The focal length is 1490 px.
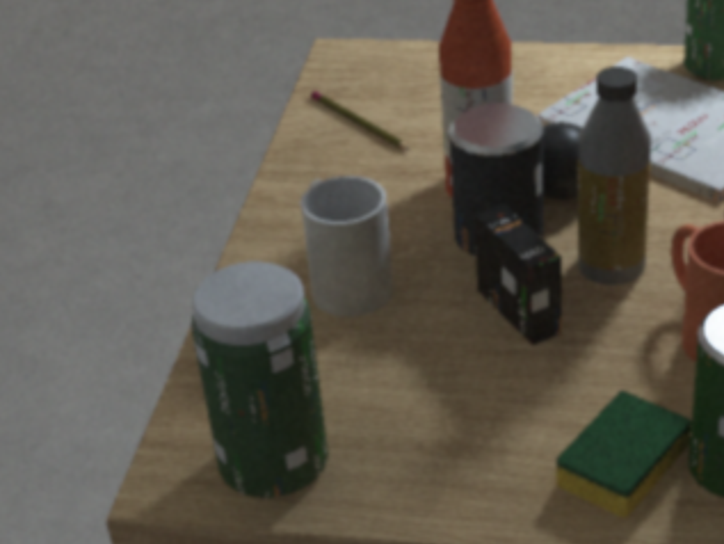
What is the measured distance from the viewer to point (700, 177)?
1266 mm

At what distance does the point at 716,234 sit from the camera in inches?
42.77

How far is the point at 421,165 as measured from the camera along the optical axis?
1.34 metres

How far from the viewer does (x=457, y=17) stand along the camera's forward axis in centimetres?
119.3

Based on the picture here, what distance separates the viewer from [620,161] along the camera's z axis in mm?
1108

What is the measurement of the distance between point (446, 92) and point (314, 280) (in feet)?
0.65

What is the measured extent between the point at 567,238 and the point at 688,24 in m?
0.30

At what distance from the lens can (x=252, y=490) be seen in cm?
100.9

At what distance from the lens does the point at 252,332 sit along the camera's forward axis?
929mm

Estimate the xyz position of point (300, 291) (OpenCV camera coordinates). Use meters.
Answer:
(-0.039, 0.012, 0.953)

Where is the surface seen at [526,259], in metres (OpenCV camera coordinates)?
(0.120, -0.009, 1.088)

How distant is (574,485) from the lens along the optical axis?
3.252 ft
